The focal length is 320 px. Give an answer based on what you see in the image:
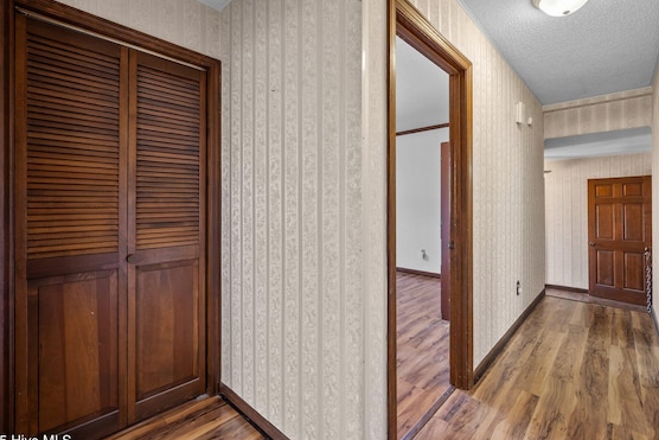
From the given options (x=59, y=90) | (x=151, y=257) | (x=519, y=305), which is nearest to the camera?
(x=59, y=90)

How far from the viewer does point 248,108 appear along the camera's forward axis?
1843mm

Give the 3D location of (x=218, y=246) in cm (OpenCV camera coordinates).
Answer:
(-69, 16, 207)

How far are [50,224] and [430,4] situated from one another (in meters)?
2.16

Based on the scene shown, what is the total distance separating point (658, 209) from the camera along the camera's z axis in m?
2.77

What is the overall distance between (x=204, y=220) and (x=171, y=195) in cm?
24

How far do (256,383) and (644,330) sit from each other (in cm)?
366

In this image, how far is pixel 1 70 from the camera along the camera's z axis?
4.50 ft

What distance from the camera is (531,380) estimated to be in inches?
86.8

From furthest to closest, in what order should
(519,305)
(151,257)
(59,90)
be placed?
(519,305) > (151,257) > (59,90)

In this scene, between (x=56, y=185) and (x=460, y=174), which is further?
(x=460, y=174)

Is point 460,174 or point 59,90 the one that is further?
point 460,174

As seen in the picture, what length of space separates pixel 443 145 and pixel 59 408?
138 inches

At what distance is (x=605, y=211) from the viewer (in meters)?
4.59

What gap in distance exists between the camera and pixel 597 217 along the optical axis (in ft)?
15.3

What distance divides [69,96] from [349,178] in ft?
4.61

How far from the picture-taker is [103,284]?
170 cm

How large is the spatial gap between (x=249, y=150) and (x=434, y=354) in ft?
6.98

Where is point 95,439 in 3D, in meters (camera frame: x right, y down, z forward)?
(-1.17, 1.09, 1.70)

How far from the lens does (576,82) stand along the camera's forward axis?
3.12 meters

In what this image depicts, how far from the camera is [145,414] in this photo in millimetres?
1856

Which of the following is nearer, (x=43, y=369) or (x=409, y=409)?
(x=43, y=369)

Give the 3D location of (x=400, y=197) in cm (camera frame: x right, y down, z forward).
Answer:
(126, -40, 565)
